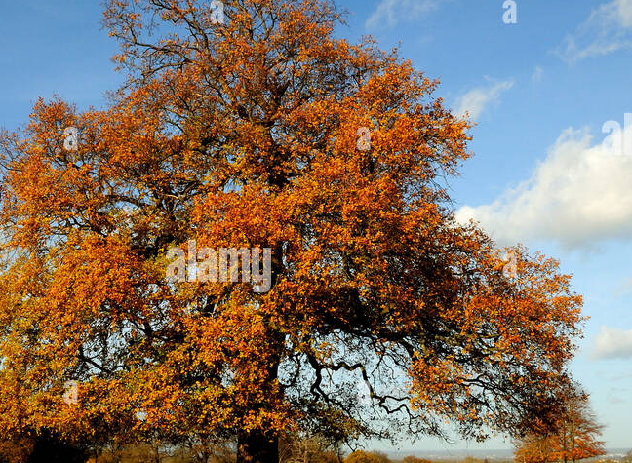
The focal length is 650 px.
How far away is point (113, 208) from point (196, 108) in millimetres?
4664

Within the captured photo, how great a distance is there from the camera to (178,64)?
2438cm

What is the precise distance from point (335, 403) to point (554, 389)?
22.1 ft

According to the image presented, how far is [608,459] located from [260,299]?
61318 millimetres

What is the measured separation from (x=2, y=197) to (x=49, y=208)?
8.85 feet

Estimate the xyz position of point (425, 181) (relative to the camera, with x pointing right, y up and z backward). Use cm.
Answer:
(343, 153, -2205)

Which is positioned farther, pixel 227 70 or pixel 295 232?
pixel 227 70

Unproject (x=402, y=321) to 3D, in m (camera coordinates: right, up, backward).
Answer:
(2.48, -2.67, -19.45)

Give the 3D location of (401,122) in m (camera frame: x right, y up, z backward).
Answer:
(2.32, 3.04, -19.54)

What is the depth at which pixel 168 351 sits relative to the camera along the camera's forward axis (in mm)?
19142

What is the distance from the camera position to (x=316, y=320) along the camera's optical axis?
59.9 ft

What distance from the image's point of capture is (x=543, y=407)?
21200 mm

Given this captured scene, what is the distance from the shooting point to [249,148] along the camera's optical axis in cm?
2152

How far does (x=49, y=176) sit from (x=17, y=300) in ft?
13.4

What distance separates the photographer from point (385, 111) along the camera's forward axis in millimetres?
21810

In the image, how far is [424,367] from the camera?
18.8m

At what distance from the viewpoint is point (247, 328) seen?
17271 mm

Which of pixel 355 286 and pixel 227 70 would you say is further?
pixel 227 70

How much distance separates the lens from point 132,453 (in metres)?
59.9

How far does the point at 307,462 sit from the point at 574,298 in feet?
81.3
